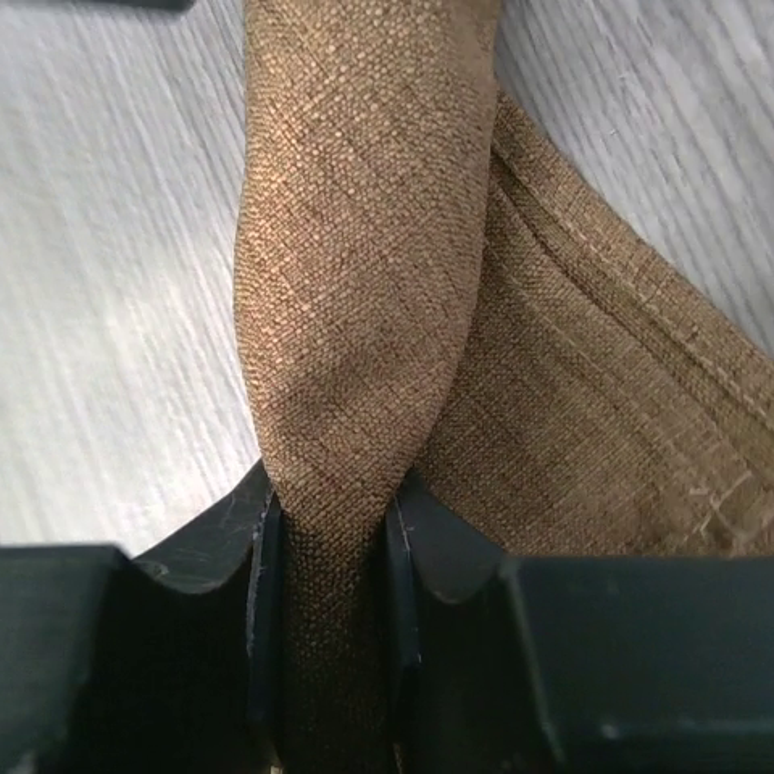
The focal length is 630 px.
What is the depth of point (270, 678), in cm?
7.6
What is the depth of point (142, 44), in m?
0.170
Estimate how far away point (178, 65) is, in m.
0.165
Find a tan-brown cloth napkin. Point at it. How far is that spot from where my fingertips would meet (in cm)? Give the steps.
Where the fingertips would meet: pixel (338, 462), depth ≈ 14.9 cm
Tan-brown cloth napkin: pixel (450, 310), depth ≈ 10.9 cm
Ahead = object depth - fingertip depth = 10.9 - 14.9 = -4.0 cm
Right of the fingertips ≈ 2.0 cm
Down from the fingertips ≈ -3.1 cm
Distance = √(ahead² + right² + down²) = √((-4.0)² + 2.0² + (-3.1)²) = 5.4 cm
